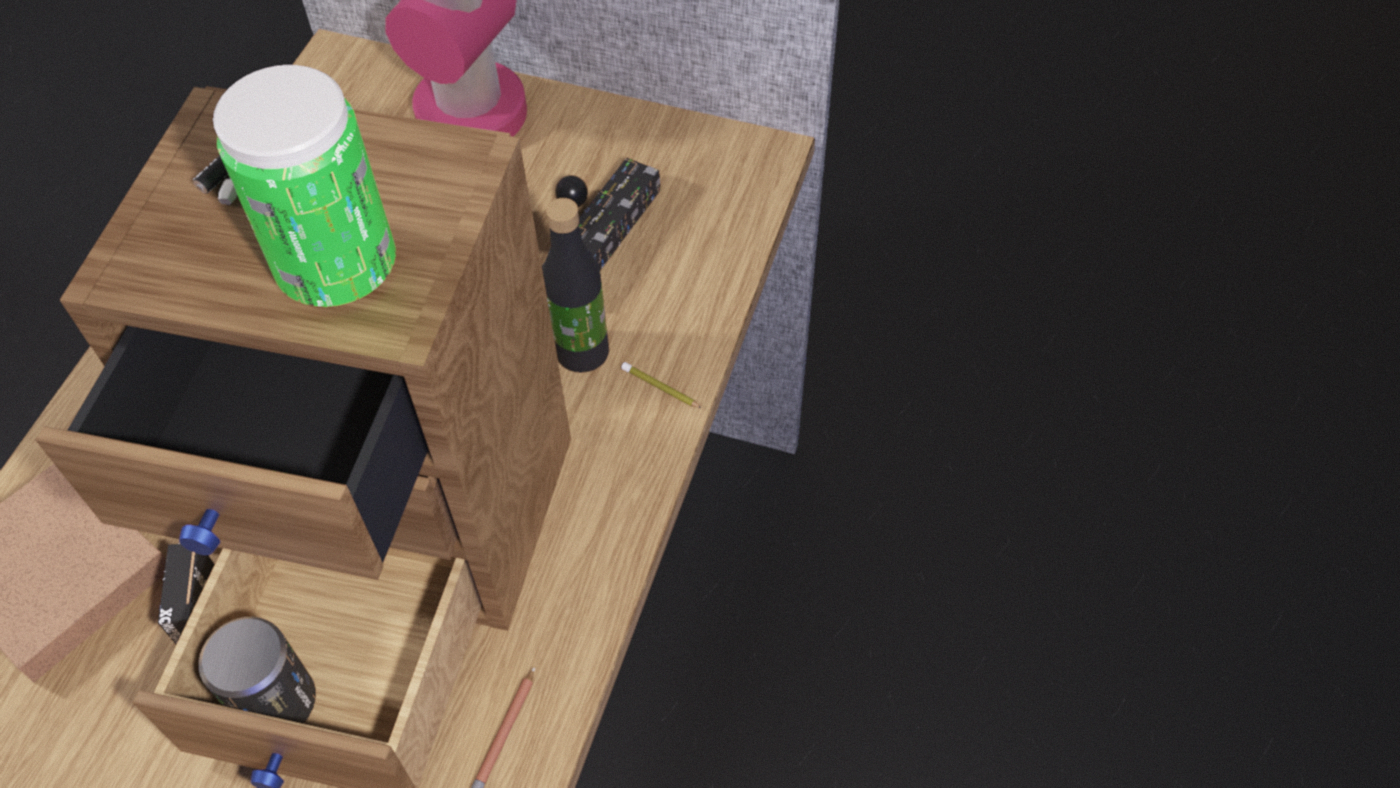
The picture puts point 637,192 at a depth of 5.1 feet.
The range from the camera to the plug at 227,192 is 3.3 feet.
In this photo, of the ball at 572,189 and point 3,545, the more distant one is the ball at 572,189.
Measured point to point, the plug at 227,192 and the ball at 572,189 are 2.0 feet apart.
